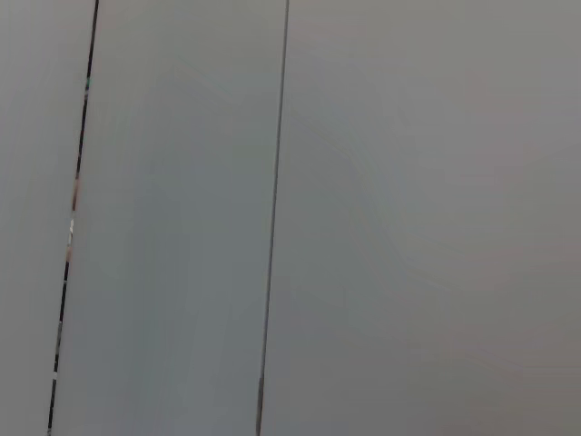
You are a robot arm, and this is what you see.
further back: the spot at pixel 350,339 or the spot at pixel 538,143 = the spot at pixel 350,339
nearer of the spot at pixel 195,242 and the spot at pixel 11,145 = the spot at pixel 195,242
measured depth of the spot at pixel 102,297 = 70cm
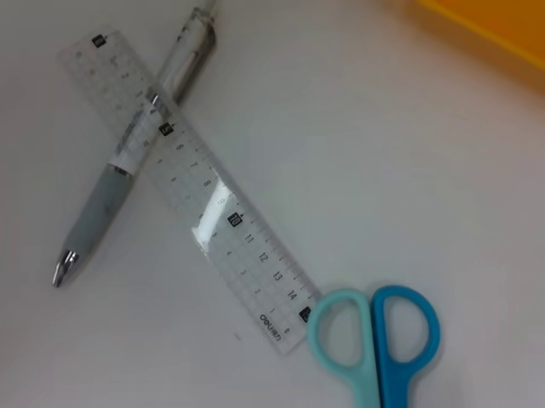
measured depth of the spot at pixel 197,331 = 21cm
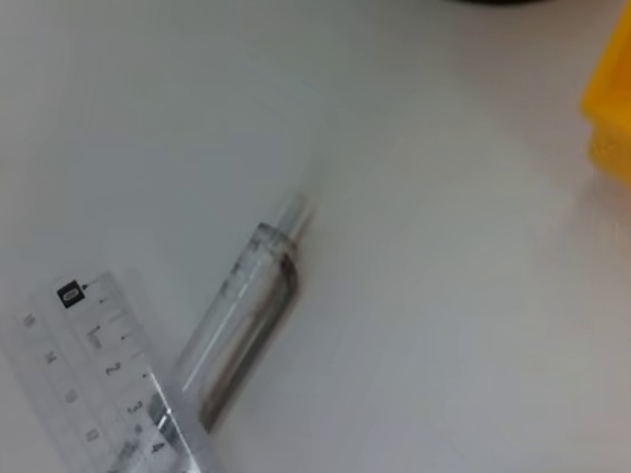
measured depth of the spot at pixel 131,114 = 24cm
